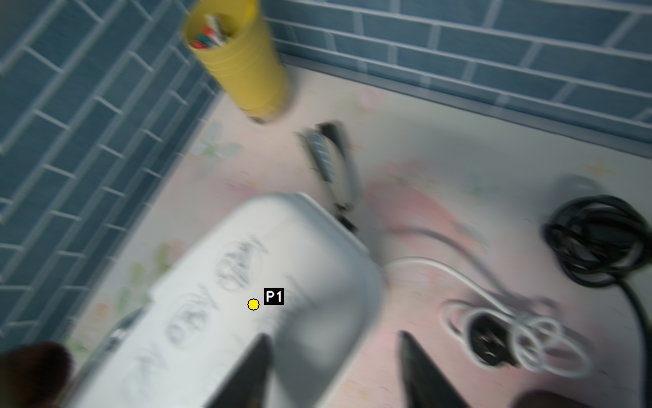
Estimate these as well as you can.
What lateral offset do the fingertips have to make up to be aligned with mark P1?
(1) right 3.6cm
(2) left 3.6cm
(2)
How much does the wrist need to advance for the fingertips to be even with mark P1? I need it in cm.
1.5cm
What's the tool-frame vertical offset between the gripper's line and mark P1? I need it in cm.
Up 0.4cm
